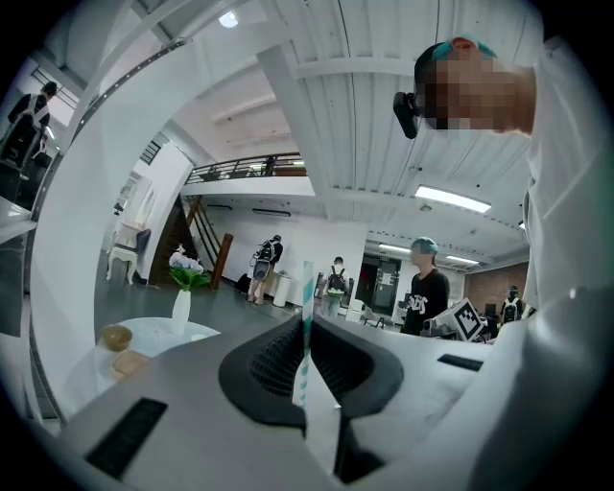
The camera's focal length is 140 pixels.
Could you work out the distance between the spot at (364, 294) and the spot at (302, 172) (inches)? About 193.4 inches.
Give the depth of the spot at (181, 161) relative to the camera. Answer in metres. Roughly 1.863 metres from the viewpoint.
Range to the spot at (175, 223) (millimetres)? It's 2957 millimetres away.
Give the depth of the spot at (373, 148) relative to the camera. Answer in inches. 62.0 inches or so.
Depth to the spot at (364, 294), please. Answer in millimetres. Its depth is about 5382 millimetres.
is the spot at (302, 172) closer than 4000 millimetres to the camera yes
